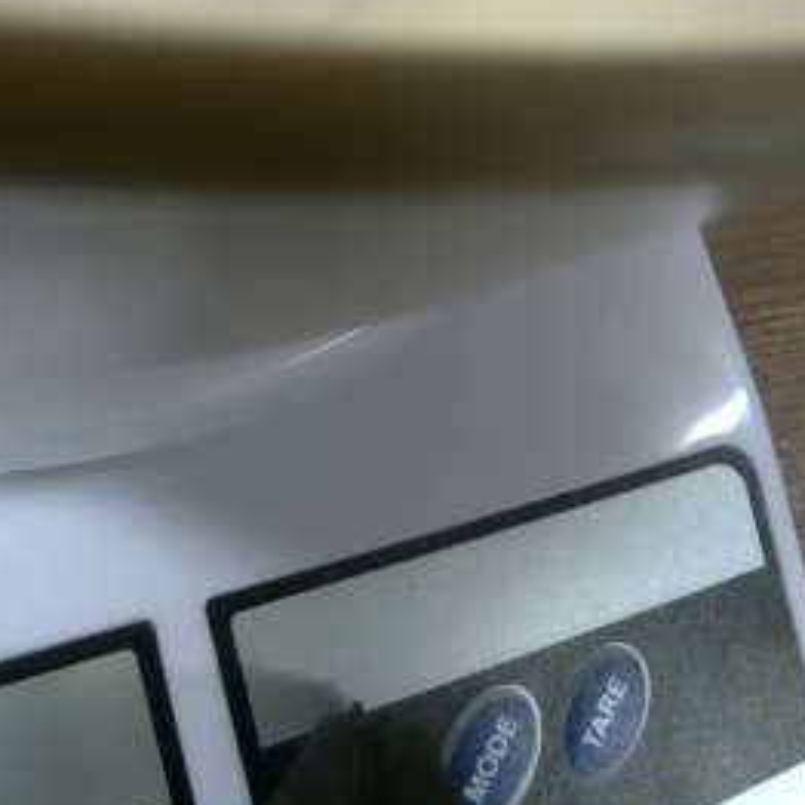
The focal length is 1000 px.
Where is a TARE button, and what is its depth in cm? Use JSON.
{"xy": [606, 708], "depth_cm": 10.8}
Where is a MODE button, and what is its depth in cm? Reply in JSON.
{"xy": [486, 748], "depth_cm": 10.3}
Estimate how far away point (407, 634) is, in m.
0.10
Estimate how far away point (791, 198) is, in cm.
16.3
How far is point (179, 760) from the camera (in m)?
0.09
